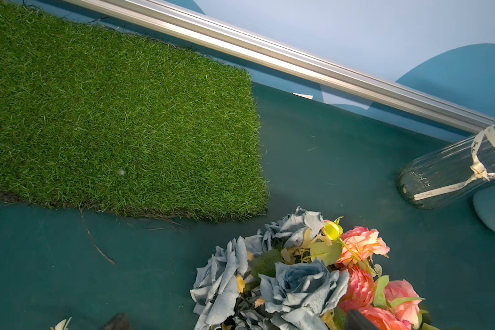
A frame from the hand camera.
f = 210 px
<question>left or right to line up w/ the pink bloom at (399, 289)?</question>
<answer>The side of the gripper that the pink bloom at (399, 289) is on is the right.</answer>
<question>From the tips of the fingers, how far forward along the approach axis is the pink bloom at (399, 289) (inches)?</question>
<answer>Along where the gripper points, the separation between its tips and the pink bloom at (399, 289) is 6.1 inches.</answer>
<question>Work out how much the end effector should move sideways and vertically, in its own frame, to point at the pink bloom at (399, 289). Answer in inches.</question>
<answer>In the gripper frame, pointing the fingers straight at the pink bloom at (399, 289) calls for a shift of 9.2 inches to the right and 6.6 inches down.</answer>
